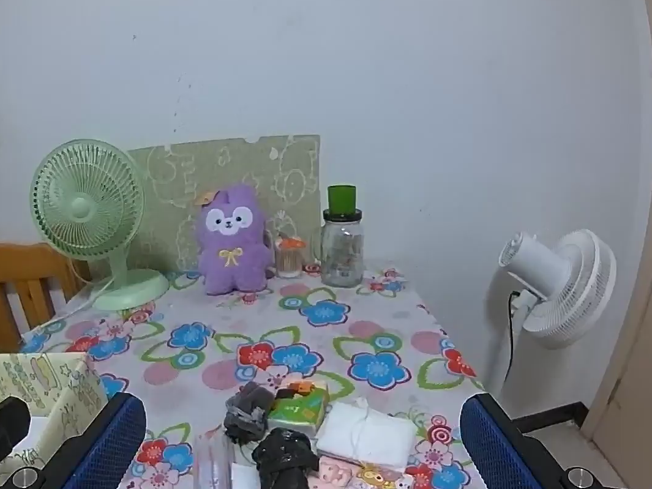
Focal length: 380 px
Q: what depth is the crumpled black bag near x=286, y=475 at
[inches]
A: 11 in
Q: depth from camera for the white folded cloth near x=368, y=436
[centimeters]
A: 33 cm
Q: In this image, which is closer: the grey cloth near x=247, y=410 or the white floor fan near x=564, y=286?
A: The grey cloth
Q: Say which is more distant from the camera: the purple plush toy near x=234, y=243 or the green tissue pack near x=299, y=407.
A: The purple plush toy
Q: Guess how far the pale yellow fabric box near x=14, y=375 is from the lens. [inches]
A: 13 in
